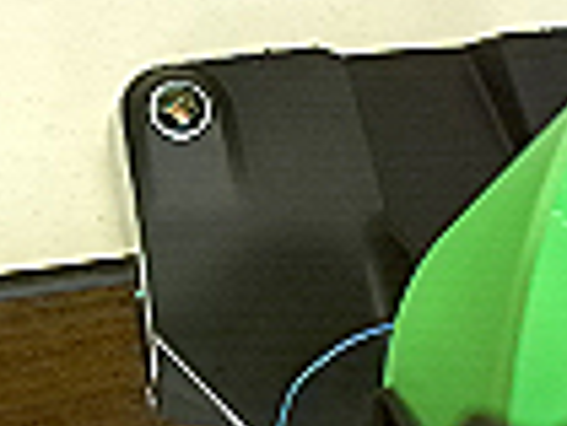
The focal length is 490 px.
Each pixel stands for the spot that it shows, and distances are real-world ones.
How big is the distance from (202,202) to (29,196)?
0.390m

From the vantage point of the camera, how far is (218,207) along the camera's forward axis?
1.439 feet

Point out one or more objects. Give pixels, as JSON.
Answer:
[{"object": "thin blue cable", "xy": [315, 363]}]

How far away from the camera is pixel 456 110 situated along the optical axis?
21.37 inches

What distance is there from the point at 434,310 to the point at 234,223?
305 mm

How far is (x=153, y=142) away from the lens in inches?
17.46

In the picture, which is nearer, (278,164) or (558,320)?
(558,320)

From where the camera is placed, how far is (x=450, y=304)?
13.7cm

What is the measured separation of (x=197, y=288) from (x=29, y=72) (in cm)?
51.7

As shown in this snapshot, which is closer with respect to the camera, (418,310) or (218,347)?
(418,310)

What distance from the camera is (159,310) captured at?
0.407 meters

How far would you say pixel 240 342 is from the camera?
40.5 cm

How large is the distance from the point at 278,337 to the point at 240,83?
23.7 cm

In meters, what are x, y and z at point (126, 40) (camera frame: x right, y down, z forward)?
(-0.238, -0.265, 0.762)

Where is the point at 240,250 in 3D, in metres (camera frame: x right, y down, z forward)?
(-0.037, 0.033, 0.430)

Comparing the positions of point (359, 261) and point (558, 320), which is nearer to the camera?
point (558, 320)

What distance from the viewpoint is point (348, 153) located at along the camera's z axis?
0.466 meters

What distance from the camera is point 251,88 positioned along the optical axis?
0.470m
